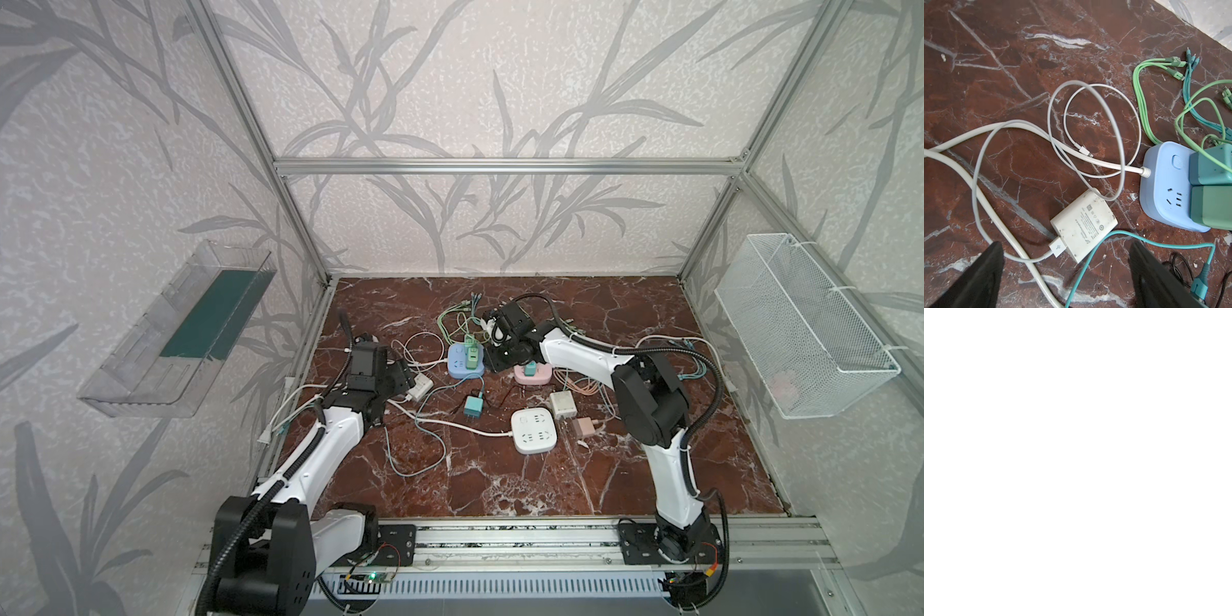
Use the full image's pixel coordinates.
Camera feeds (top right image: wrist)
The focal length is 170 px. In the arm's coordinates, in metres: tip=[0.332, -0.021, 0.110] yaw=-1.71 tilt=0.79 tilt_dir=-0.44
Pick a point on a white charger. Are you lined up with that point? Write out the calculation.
White charger: at (1083, 229)
Going straight down, the gripper lands at: (1038, 230)
Error right in the image ≈ 0.043 m
Error up in the image ≈ 0.002 m
Image right, in the arm's axes = (cos(yaw), sin(yaw)) = (cos(-1.71), sin(-1.71)) = (-0.139, -0.990)
Image up, in the arm's axes = (-sin(yaw), cos(yaw)) = (0.990, -0.139)
Move = error right × image right + error up × image up = 0.043 × (-0.139, -0.990) + 0.002 × (0.990, -0.139) = (-0.004, -0.043) m
New position = tip + move = (0.332, -0.021) + (-0.004, -0.043) = (0.328, -0.064) m
Distance to move = √((-0.004)² + (-0.043)²) = 0.043 m
Lined up (within 0.02 m)? 0.043 ≥ 0.02, so no
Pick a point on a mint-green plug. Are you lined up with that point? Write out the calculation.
Mint-green plug: at (1218, 208)
Going straight down, the gripper lands at: (1038, 230)
Error right in the image ≈ 0.183 m
Error up in the image ≈ 0.021 m
Image right, in the arm's axes = (cos(yaw), sin(yaw)) = (cos(-1.71), sin(-1.71)) = (-0.139, -0.990)
Image up, in the arm's axes = (-sin(yaw), cos(yaw)) = (0.990, -0.139)
Move = error right × image right + error up × image up = 0.183 × (-0.139, -0.990) + 0.021 × (0.990, -0.139) = (-0.005, -0.184) m
New position = tip + move = (0.332, -0.021) + (-0.005, -0.184) = (0.327, -0.205) m
Distance to move = √((-0.005)² + (-0.184)²) = 0.184 m
Lined up (within 0.02 m)? 0.184 ≥ 0.02, so no
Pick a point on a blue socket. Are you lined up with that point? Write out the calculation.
Blue socket: at (1165, 192)
Going straight down, the gripper lands at: (1038, 230)
Error right in the image ≈ 0.149 m
Error up in the image ≈ 0.039 m
Image right, in the arm's axes = (cos(yaw), sin(yaw)) = (cos(-1.71), sin(-1.71)) = (-0.139, -0.990)
Image up, in the arm's axes = (-sin(yaw), cos(yaw)) = (0.990, -0.139)
Move = error right × image right + error up × image up = 0.149 × (-0.139, -0.990) + 0.039 × (0.990, -0.139) = (0.018, -0.153) m
New position = tip + move = (0.332, -0.021) + (0.018, -0.153) = (0.350, -0.174) m
Distance to move = √(0.018² + (-0.153)²) = 0.154 m
Lined up (within 0.02 m)? 0.154 ≥ 0.02, so no
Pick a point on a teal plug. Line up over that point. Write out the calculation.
Teal plug: at (1213, 165)
Going straight down, the gripper lands at: (1038, 230)
Error right in the image ≈ 0.188 m
Error up in the image ≈ 0.066 m
Image right, in the arm's axes = (cos(yaw), sin(yaw)) = (cos(-1.71), sin(-1.71)) = (-0.139, -0.990)
Image up, in the arm's axes = (-sin(yaw), cos(yaw)) = (0.990, -0.139)
Move = error right × image right + error up × image up = 0.188 × (-0.139, -0.990) + 0.066 × (0.990, -0.139) = (0.039, -0.195) m
New position = tip + move = (0.332, -0.021) + (0.039, -0.195) = (0.371, -0.216) m
Distance to move = √(0.039² + (-0.195)²) = 0.199 m
Lined up already (within 0.02 m)? 0.199 ≥ 0.02, so no
